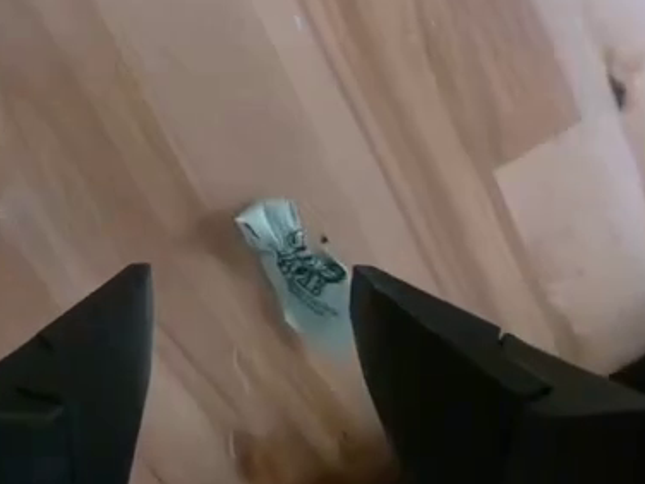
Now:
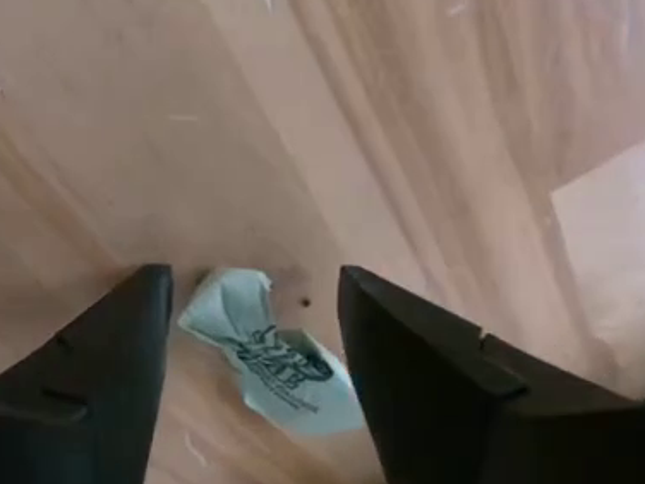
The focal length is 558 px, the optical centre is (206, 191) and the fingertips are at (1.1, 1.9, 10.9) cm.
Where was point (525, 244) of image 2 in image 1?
[482, 212]
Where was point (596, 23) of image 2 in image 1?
[502, 52]
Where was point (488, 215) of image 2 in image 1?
[453, 187]
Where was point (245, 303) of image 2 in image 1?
[282, 219]
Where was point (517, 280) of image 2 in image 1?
[479, 241]
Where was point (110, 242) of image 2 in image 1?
[199, 183]
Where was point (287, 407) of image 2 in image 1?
[315, 317]
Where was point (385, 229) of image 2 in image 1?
[379, 189]
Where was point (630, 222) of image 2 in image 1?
[557, 203]
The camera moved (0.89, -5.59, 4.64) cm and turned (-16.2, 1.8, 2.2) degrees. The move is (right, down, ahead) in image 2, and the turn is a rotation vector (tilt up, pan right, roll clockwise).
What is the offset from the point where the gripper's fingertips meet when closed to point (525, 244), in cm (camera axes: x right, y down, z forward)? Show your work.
Match in image 1: (482, 212)
Lens distortion: small
Corrected for the turn = (482, 212) rotated by (16.2, -1.8, -2.2) degrees = (466, 42)
Disparity in y = 42 - 244 = -202 px
Pixels from centre = 42 - 191 = -149 px
Depth = (focal length × move down - pixels from centre × move ahead) / disparity = (558 × (-5.59) - (-149) × 4.64) / (-202) = (-3119.22 - (-691.36)) / (-202) = -2427.86 / (-202) = 12.0 cm
Right of the camera = (x - centre x) × depth / focal length = (525 - 206) × 12.0 / 558 = 6.9 cm
Down from the camera = (y - centre y) × depth / focal length = (244 - 191) × 12.0 / 558 = 1.1 cm
From the fingertips = (right, down, depth) - fingertips = (6.9, 1.1, 12.0) - (1.1, 1.9, 10.9) = (5.8, -0.8, 1.1) cm
Between the fingers? no
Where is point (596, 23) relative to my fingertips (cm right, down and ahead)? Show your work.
Match in image 1: (502, 52)
Lens distortion: small
Corrected for the turn = (502, 52) rotated by (16.2, -1.8, -2.2) degrees = (506, -142)
Disparity in y = -142 - 23 = -165 px
Pixels from centre = -142 - 191 = -333 px
Depth = (focal length × move down - pixels from centre × move ahead) / disparity = (558 × (-5.59) - (-333) × 4.64) / (-165) = (-3119.22 - (-1545.12)) / (-165) = -1574.1 / (-165) = 9.5 cm
Right of the camera = (x - centre x) × depth / focal length = (596 - 206) × 9.5 / 558 = 6.6 cm
Down from the camera = (y - centre y) × depth / focal length = (23 - 191) × 9.5 / 558 = -2.9 cm
From the fingertips = (right, down, depth) - fingertips = (6.6, -2.9, 9.5) - (1.1, 1.9, 10.9) = (5.5, -4.8, -1.4) cm
Between the fingers? no
